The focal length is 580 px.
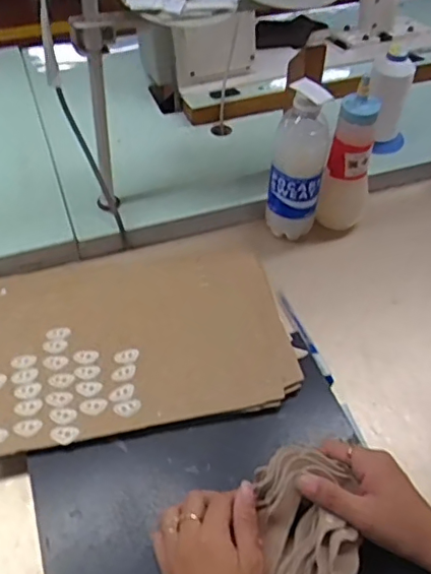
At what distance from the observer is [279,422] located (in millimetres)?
563

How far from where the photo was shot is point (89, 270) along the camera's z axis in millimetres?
710

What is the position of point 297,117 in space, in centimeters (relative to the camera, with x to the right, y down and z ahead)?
(9.3, -19.2, 65.5)

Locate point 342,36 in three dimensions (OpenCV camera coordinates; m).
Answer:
(0.228, -0.452, 1.042)

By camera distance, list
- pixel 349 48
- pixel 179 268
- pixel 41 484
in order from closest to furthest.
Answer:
pixel 41 484 < pixel 179 268 < pixel 349 48

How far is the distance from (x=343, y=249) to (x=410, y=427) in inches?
9.94

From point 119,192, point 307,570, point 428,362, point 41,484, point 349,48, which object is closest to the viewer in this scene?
point 307,570

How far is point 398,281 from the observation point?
71.0 centimetres

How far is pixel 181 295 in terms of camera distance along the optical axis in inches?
26.44

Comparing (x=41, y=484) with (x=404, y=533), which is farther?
(x=41, y=484)

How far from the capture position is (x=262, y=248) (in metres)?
0.742

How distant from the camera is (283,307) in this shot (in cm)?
66.7

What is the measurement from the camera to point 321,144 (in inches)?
26.49

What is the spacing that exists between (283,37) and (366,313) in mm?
690

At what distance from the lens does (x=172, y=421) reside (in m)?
0.551

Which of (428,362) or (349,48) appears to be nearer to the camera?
(428,362)

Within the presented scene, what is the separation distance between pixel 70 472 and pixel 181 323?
196 millimetres

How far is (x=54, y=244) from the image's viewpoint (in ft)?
2.339

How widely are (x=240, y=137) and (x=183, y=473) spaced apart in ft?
1.739

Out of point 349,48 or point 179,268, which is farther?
point 349,48

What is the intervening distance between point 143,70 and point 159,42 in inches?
5.02

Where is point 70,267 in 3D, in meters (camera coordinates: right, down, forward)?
(-0.179, -0.024, 0.716)

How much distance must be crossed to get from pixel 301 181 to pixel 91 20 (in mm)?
287
